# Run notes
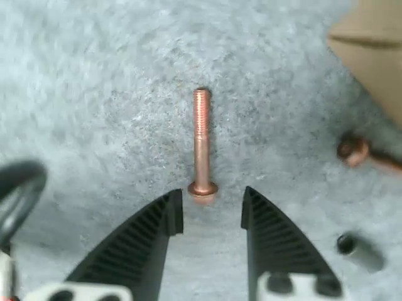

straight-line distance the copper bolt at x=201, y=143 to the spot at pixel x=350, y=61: 0.093 m
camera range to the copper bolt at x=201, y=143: 0.179 m
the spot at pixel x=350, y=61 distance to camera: 0.149 m
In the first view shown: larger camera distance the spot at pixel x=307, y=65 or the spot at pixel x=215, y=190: the spot at pixel x=215, y=190
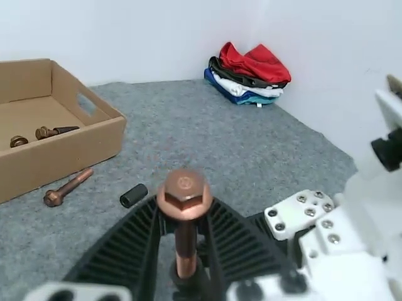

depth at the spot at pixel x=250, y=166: 0.510 m
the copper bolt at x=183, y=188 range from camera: 0.114 m
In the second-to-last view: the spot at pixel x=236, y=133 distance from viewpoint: 0.182 m
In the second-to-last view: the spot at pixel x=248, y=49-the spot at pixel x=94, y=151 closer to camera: the spot at pixel x=248, y=49
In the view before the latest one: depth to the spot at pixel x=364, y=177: 0.197 m
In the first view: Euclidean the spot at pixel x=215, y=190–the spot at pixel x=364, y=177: 0.104 m
